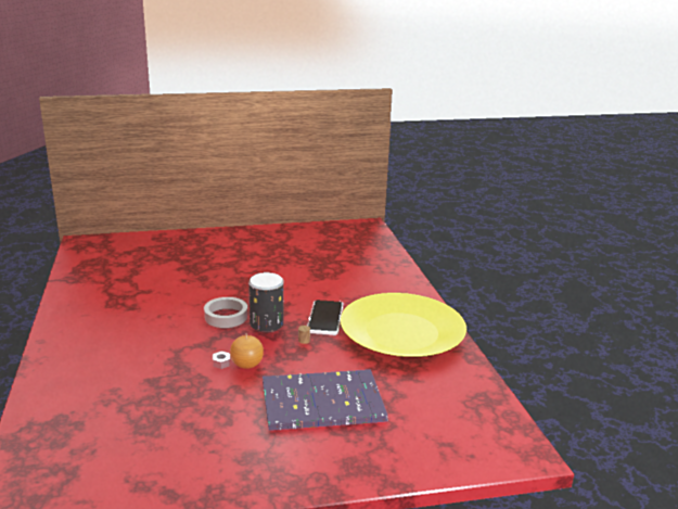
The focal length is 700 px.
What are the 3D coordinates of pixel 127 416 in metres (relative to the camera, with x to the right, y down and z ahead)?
(-0.373, 0.285, 1.215)

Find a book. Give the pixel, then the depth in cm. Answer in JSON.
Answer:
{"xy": [322, 399], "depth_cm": 126.0}

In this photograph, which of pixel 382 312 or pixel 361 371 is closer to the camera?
pixel 361 371

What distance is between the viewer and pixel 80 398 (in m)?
1.255

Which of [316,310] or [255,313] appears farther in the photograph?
[316,310]

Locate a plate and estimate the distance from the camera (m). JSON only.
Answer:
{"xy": [403, 325], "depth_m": 1.531}

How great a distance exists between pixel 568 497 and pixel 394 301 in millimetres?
896

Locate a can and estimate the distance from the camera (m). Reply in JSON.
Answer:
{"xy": [266, 302], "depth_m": 1.453}

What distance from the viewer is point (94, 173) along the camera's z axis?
1.872 meters

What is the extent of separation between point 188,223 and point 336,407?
936 mm

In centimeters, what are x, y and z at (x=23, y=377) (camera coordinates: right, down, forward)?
(-60.3, 23.4, 130.8)

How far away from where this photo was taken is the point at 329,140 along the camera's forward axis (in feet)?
6.504

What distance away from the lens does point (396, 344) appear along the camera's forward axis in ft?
4.781

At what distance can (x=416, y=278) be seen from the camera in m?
1.751

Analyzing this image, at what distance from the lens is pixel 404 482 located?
109.7 cm

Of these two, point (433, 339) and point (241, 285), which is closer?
point (433, 339)

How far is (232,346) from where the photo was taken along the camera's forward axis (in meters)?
1.346

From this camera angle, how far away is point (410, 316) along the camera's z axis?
1.567 metres

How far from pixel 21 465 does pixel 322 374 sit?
54.3 cm

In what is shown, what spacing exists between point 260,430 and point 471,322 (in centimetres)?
185.1
